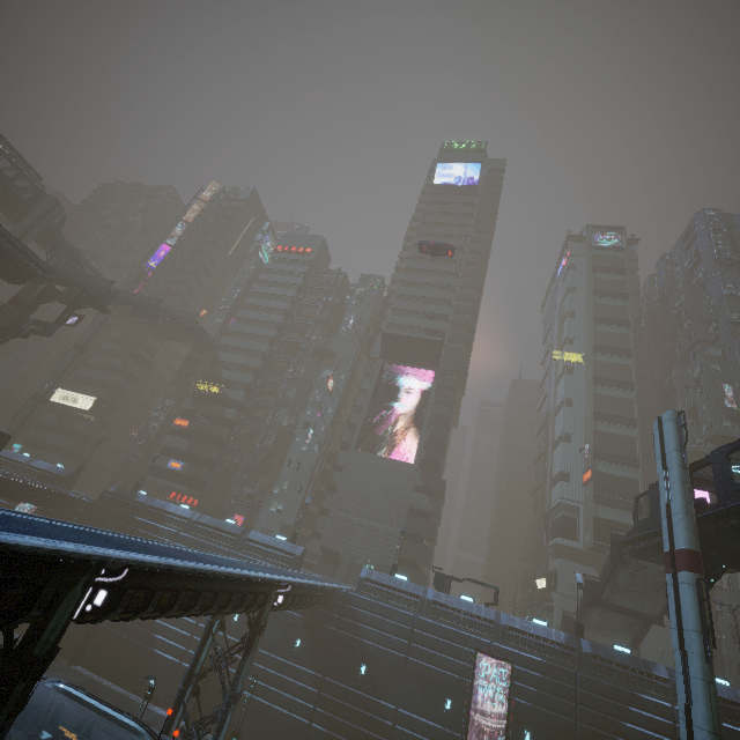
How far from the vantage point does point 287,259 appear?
71.1 m

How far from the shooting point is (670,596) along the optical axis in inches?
765

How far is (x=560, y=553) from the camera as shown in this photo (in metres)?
51.2

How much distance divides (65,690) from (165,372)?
63707 millimetres

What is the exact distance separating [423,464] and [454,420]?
26.2 metres

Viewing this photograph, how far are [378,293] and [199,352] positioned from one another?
108ft

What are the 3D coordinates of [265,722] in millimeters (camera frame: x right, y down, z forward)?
(-7998, 26911, 28281)

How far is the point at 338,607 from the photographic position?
3131cm

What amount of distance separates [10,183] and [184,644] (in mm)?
58412

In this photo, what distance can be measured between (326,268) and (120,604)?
64235 mm

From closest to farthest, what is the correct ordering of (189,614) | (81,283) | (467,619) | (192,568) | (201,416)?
(192,568) < (189,614) < (467,619) < (81,283) < (201,416)

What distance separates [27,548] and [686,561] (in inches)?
1026

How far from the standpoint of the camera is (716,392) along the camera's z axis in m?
51.4

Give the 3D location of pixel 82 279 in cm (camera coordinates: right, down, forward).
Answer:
(-3191, -1008, 4109)

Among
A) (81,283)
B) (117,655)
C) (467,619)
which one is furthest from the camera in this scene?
(81,283)

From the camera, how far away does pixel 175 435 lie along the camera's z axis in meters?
54.3

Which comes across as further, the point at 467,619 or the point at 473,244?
the point at 473,244

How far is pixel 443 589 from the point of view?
3322cm

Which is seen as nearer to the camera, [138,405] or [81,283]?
[81,283]

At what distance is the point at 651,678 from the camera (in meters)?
26.7

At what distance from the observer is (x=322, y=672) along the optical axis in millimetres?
29344

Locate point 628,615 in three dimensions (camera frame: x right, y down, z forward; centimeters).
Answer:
(2156, 2050, 3088)

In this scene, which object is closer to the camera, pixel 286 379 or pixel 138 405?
pixel 286 379
